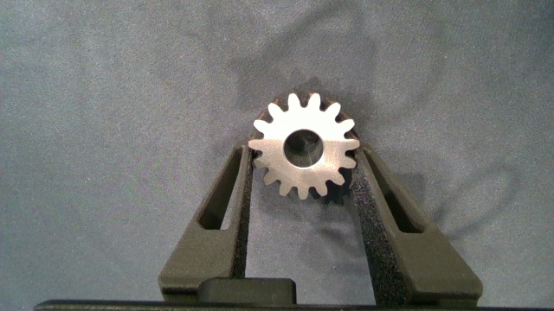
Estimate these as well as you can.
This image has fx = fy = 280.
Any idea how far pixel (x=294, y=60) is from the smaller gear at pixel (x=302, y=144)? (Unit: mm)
Around 36 millimeters.

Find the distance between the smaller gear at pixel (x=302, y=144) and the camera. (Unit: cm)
I'd say 12.4 centimeters.

